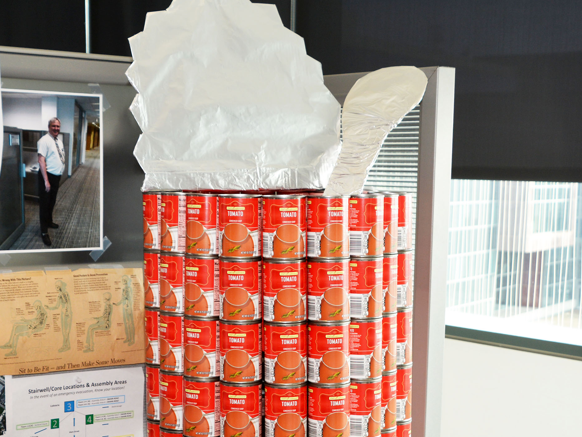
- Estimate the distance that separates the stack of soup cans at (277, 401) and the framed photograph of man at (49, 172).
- The distance from the stack of soup cans at (277, 401) to the framed photograph of man at (49, 172) is 0.62 meters.
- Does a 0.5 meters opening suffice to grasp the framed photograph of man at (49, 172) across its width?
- yes
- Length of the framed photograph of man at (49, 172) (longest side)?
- Physically, the framed photograph of man at (49, 172) is about 0.29 meters in length.
